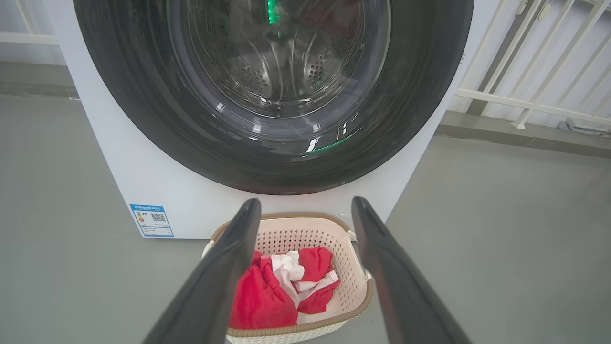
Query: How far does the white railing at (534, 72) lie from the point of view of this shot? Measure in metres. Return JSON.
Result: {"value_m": 1.157}
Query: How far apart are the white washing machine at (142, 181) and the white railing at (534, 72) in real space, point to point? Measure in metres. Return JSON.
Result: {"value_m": 1.772}
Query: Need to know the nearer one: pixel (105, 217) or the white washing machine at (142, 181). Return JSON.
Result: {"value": "white washing machine at (142, 181)"}
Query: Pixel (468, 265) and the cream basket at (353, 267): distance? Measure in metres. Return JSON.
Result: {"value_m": 0.448}
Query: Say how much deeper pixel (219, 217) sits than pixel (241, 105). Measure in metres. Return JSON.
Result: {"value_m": 0.114}
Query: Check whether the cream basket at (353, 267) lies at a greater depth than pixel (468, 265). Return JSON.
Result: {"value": false}
